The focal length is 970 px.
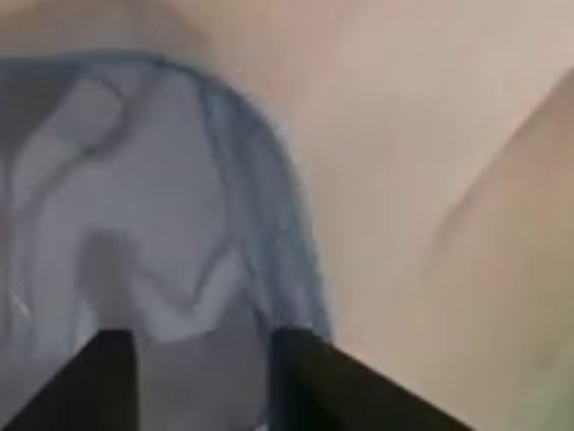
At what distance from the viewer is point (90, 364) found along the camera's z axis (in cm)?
9.2

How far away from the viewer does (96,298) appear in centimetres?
22.0

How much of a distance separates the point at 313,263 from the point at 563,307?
61 millimetres

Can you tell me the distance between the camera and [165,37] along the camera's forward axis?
0.20 meters

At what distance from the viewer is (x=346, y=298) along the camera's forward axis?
9.19 inches

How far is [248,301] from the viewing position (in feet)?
0.75

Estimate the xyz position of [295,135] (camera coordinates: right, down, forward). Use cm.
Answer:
(0.1, -1.8, 21.6)

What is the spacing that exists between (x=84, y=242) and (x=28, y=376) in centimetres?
3.9

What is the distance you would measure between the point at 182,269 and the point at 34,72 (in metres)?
0.06

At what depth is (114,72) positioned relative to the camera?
0.655 ft

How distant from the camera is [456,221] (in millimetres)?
229

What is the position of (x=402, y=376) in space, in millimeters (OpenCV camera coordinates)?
(27, 39, 244)

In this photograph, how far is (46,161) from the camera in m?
0.20

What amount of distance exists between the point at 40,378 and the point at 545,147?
127mm

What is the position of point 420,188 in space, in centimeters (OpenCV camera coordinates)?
(2.8, -0.6, 22.5)

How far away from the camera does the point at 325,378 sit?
0.302 feet
